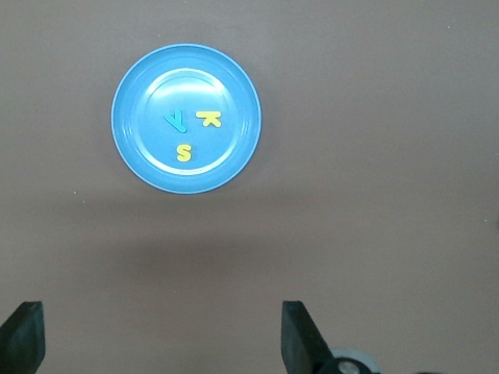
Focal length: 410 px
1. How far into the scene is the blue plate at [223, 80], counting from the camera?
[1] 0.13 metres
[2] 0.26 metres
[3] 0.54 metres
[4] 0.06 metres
[3]
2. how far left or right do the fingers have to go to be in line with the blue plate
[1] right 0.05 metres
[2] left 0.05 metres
[1]
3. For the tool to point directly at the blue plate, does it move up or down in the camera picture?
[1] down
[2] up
[2]
